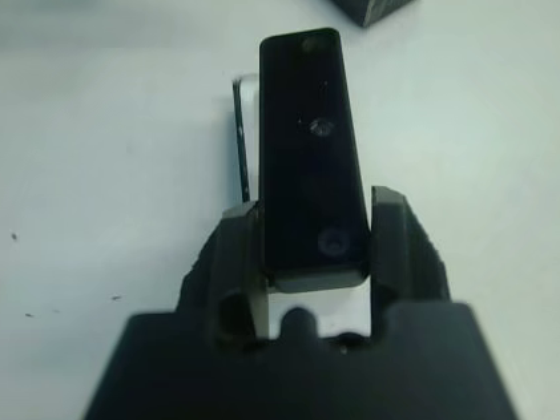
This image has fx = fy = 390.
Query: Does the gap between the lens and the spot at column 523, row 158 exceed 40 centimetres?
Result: no
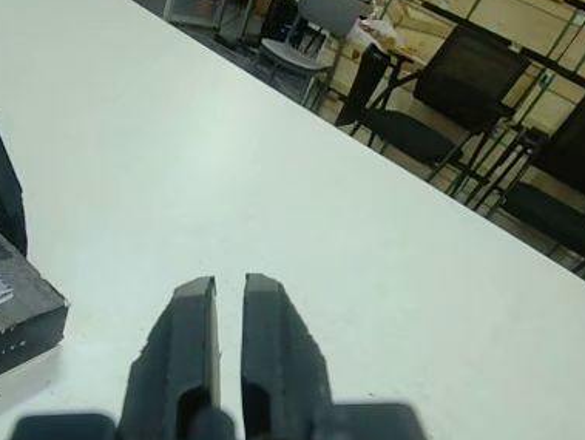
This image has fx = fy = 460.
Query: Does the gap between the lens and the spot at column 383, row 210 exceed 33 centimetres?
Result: yes
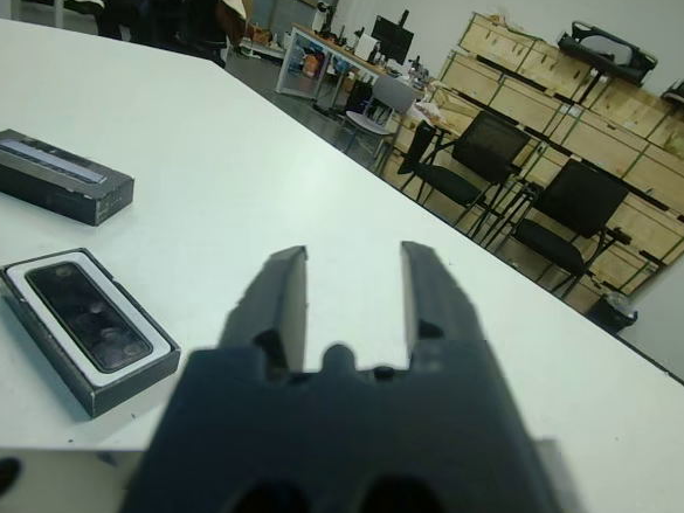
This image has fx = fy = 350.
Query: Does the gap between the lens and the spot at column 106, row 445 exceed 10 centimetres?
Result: yes
